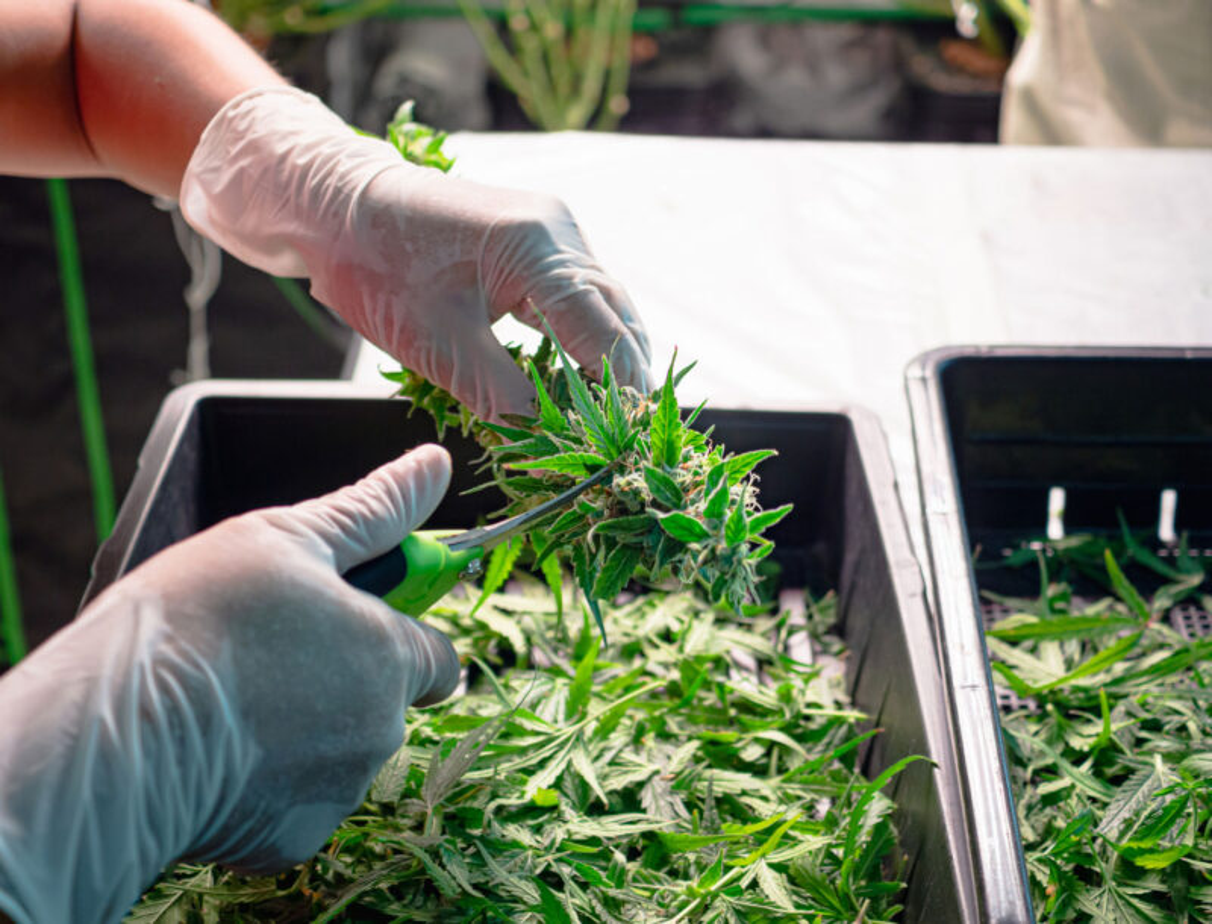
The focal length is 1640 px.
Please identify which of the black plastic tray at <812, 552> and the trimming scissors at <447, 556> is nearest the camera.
The trimming scissors
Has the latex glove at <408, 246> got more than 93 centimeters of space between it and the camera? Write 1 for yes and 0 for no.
0
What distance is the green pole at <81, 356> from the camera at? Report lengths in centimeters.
120.6 centimeters
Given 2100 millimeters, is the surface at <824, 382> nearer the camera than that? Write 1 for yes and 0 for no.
1
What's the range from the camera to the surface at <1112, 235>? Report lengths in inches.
39.3 inches
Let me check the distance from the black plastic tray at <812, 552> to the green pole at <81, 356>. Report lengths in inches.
24.9 inches
